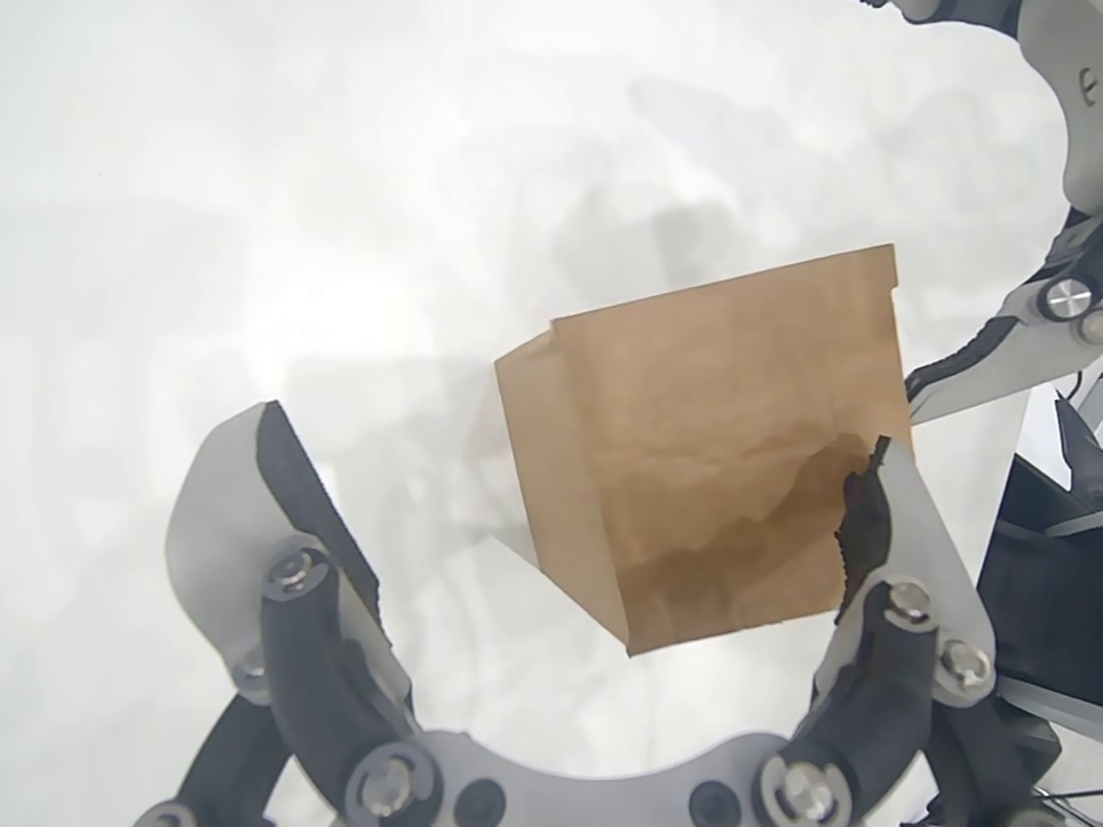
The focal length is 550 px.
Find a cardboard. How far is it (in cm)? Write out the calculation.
Position in the image: (689, 435)
Edges: (688, 289), (765, 624)
Apparent size = √((765 − 688)² + (624 − 289)²) = 344 px
Actual size ≈ 8.1 cm
Depth = focal length × actual size / apparent size = 550 × 8.1 / 344 = 13.0 cm
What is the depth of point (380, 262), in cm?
18.3
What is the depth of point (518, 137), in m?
0.202
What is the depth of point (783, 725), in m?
0.241
